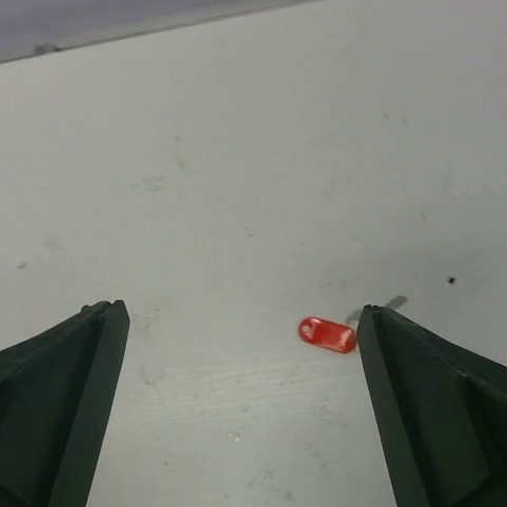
the red key horizontal side vs hand ... right
fingertips to the red key along approach axis (inches) ... 4
